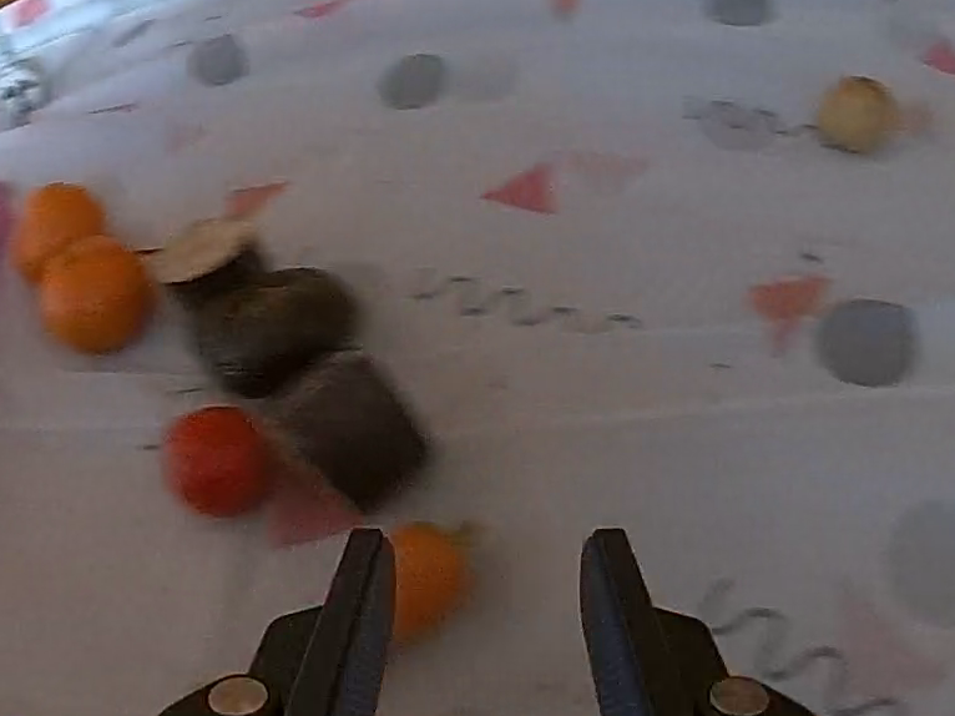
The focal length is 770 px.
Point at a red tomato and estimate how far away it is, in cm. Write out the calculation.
Location: (215, 452)
Endpoints: (218, 406), (218, 517)
Apparent span = 517 − 406 = 111 px
Real span ≈ 2.8 cm
Depth = focal length × real span / apparent span = 770 × 2.8 / 111 = 19.4 cm
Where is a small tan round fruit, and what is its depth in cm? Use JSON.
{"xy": [859, 114], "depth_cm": 22.3}
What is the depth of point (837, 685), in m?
0.135
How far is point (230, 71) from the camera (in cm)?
32.4
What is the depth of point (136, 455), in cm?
20.6
